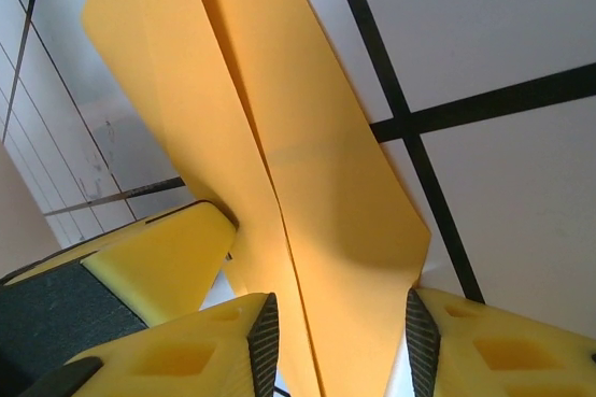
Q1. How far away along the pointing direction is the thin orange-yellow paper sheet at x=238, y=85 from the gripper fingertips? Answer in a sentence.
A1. The gripper's remaining advance to be level with the thin orange-yellow paper sheet at x=238, y=85 is 3.3 cm.

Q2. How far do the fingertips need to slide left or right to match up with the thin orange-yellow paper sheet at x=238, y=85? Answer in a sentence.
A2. To line the gripper up with the thin orange-yellow paper sheet at x=238, y=85, it needs to move 2.6 cm to the left.

